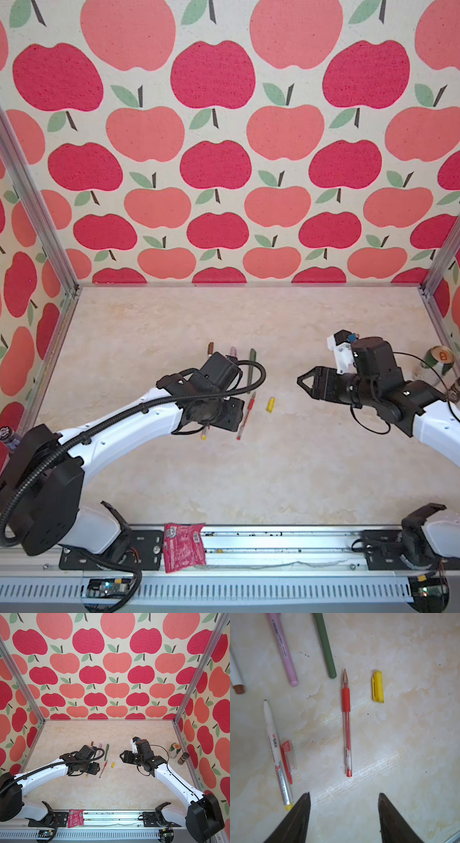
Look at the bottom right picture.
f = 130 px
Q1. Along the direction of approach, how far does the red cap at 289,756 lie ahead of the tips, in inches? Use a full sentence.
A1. Along the tool axis, the red cap at 289,756 sits beyond the tool tip by 2.8 inches.

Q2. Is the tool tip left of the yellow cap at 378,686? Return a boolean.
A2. True

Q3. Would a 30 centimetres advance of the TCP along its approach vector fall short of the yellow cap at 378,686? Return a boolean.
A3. False

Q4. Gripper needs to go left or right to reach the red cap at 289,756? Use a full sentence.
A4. In the photo, the red cap at 289,756 is found to the left of the gripper.

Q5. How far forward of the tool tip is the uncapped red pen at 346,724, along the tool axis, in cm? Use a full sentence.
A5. Depth-wise, along the approach, the uncapped red pen at 346,724 lies in front of the fingers by 10.0 centimetres.

